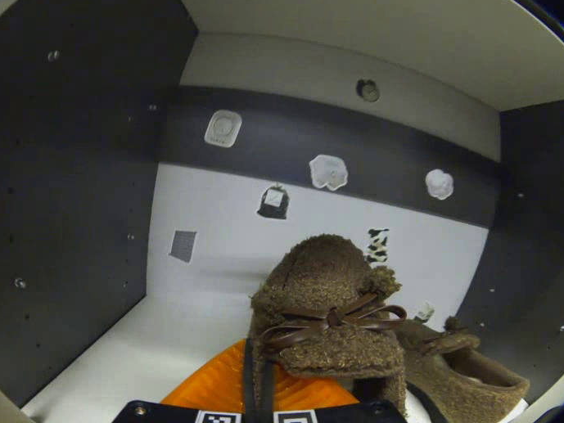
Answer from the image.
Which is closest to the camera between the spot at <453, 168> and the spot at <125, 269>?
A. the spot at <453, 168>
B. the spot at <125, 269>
B. the spot at <125, 269>
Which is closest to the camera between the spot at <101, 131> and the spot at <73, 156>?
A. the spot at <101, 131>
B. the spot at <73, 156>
B. the spot at <73, 156>
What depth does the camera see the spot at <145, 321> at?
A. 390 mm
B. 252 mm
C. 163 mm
B. 252 mm
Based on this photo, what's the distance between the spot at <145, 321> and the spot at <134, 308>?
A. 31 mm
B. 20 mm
A. 31 mm
